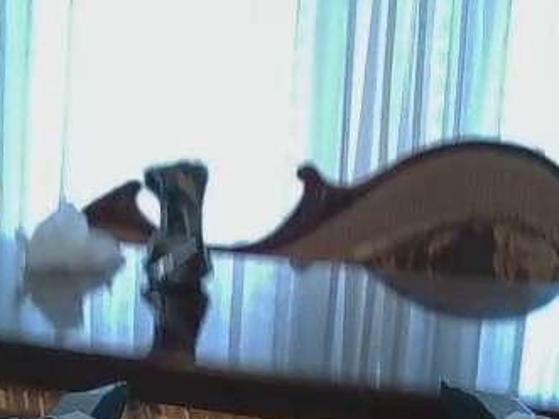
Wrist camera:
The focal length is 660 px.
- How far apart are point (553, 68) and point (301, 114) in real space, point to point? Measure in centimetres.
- 92.9 centimetres
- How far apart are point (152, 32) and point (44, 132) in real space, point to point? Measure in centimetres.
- 61.5 centimetres
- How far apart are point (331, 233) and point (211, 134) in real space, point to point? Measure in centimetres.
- 89.7 centimetres
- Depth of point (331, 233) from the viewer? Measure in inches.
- 76.3 inches
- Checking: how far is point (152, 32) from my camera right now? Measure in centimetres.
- 267.2 centimetres
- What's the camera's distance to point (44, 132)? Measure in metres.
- 2.745 metres
